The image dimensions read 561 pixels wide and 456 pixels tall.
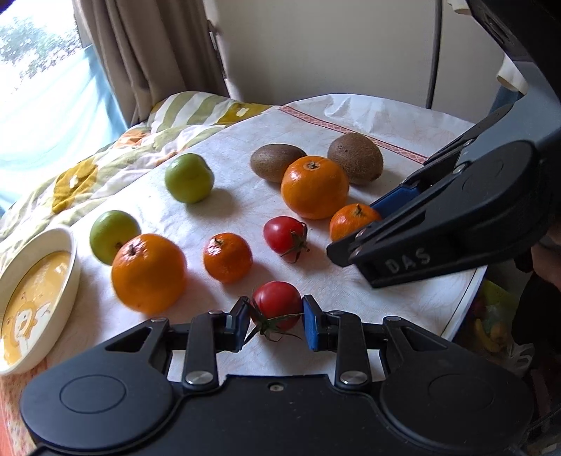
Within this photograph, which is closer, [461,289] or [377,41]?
[461,289]

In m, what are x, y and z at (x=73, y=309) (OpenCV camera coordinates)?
(-0.199, 0.065, 0.193)

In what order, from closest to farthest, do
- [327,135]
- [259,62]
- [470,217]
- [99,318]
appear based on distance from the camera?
[470,217] → [99,318] → [327,135] → [259,62]

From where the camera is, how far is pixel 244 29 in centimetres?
92.0

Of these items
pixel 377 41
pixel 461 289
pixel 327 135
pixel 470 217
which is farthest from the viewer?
pixel 377 41

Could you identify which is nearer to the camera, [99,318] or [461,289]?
[461,289]

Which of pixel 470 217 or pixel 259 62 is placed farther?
pixel 259 62

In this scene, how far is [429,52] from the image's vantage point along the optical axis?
485 millimetres

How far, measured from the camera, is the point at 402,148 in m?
0.293

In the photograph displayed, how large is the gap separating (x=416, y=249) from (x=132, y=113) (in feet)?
4.701

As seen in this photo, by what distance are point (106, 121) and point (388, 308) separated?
1.607 m

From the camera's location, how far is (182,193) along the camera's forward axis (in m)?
0.249

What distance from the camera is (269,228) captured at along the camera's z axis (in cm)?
19.7

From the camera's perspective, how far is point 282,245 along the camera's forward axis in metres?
0.189

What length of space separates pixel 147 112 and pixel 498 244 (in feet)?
4.586

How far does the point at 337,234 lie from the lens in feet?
0.562

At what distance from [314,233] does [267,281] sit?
5.9 centimetres

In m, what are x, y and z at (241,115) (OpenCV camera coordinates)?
(-0.125, -0.464, 0.861)

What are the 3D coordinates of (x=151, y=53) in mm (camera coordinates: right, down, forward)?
(-586, -891, 879)

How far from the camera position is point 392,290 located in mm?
168

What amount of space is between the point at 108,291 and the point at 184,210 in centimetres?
11.6

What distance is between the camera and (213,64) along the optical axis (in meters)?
1.159

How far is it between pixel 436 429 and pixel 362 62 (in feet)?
3.080
